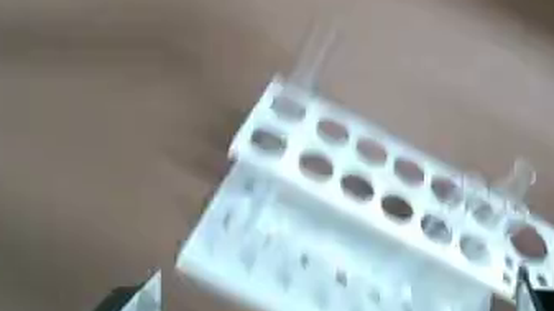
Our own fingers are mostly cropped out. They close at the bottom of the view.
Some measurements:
How far would the fingers have to move in a straight line to touch the white holed plastic rack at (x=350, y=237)? Roughly is fine.
Answer:
12 inches
